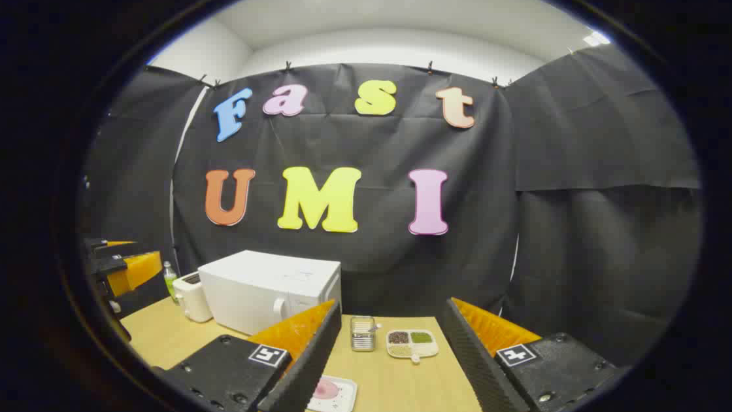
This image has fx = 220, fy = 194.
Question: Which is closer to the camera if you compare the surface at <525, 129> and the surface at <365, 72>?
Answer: surface at <525, 129>

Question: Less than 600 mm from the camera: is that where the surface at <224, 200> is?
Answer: No

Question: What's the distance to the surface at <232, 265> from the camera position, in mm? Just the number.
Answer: 559

